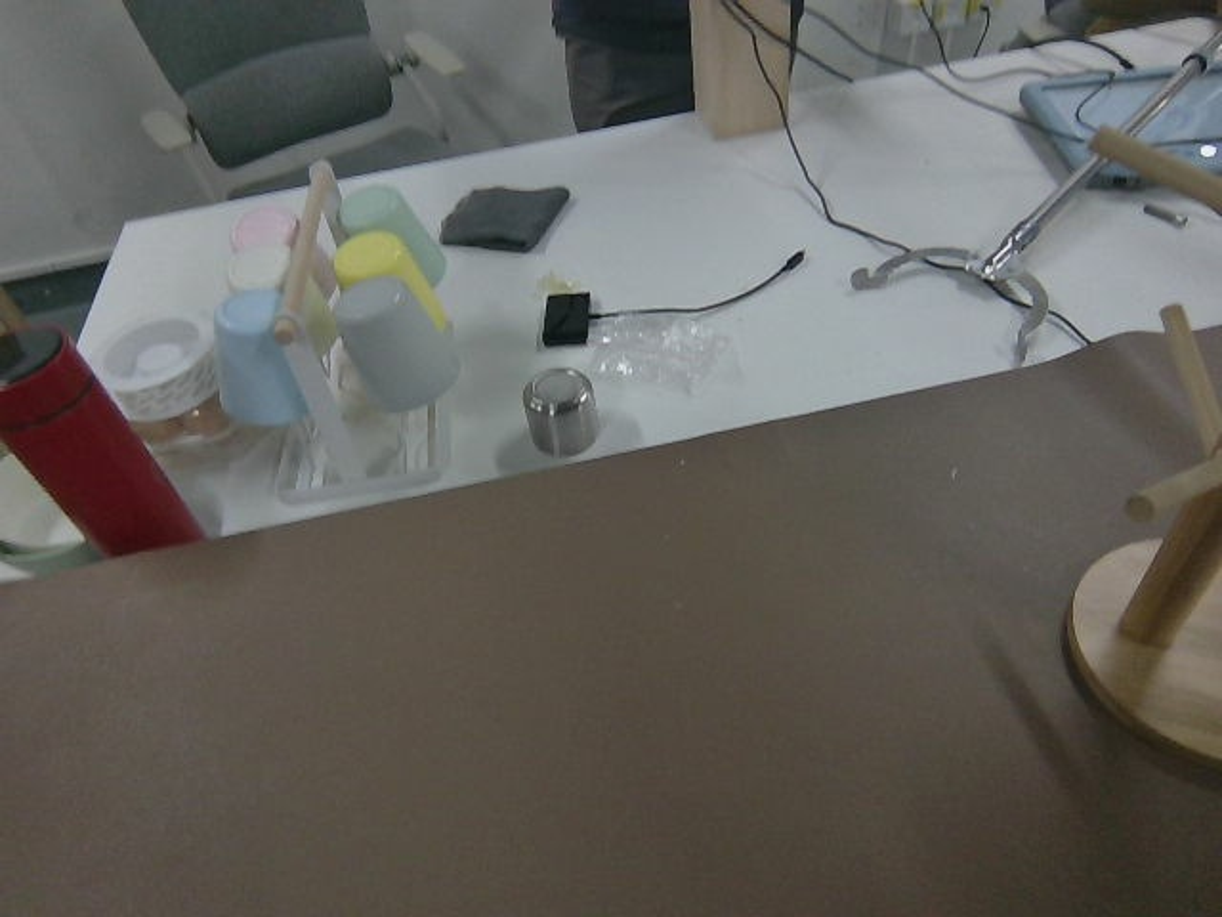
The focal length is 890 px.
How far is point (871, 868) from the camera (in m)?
0.377
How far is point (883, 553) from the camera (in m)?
0.493
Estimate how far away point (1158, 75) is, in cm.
103.8
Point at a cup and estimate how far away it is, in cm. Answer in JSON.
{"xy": [260, 396], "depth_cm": 68.0}
